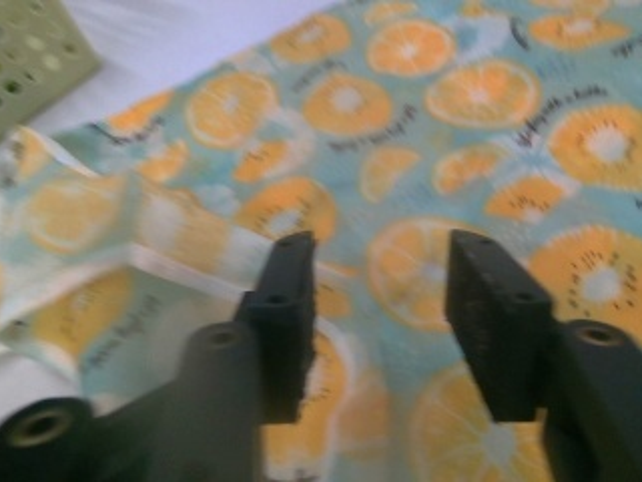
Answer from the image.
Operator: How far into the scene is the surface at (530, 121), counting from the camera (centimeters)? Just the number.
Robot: 18.8
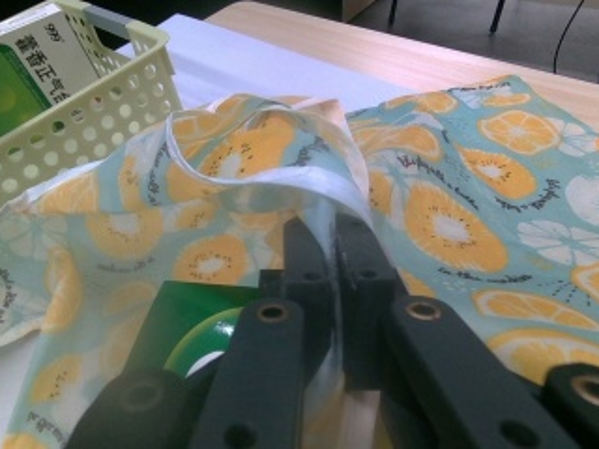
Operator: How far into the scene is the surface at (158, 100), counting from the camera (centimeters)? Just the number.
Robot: 30.2
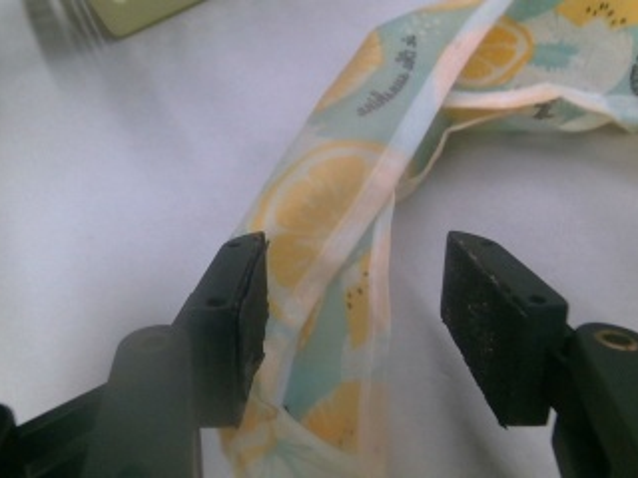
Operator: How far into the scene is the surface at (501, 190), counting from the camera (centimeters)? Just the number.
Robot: 14.2
